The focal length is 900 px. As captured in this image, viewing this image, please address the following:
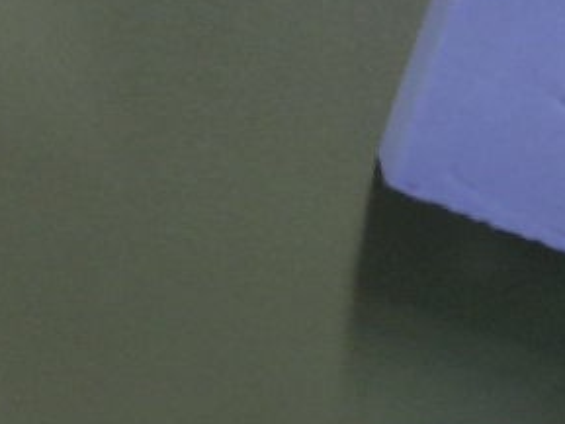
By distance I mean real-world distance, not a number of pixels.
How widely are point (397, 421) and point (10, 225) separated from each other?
88 mm

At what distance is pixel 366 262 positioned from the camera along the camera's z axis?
18.6cm

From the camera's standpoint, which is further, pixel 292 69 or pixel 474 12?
pixel 292 69

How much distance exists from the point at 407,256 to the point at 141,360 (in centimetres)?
5.9

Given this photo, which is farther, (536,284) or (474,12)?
(536,284)

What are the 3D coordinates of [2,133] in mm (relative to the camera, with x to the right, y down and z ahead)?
(-54, -16, 187)

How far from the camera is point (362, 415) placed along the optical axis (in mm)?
191

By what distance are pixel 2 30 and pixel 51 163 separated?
0.027 m

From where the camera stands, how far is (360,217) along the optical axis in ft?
0.605

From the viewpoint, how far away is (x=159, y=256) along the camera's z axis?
18.9 centimetres

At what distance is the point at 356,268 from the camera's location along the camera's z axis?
7.33 inches

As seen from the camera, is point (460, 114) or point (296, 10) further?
point (296, 10)

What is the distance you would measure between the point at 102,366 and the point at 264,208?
0.047 metres

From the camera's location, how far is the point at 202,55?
0.182m

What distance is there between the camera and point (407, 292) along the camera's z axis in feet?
0.610

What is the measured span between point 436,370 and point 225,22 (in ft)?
0.273

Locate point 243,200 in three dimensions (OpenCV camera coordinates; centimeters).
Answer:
(-0.8, -0.2, 18.6)

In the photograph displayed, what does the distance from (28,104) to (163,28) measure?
0.100 ft

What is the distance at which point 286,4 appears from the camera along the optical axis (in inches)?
7.04

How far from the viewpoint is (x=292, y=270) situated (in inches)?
7.37

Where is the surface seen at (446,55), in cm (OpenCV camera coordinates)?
(2.2, -2.1, 12.1)
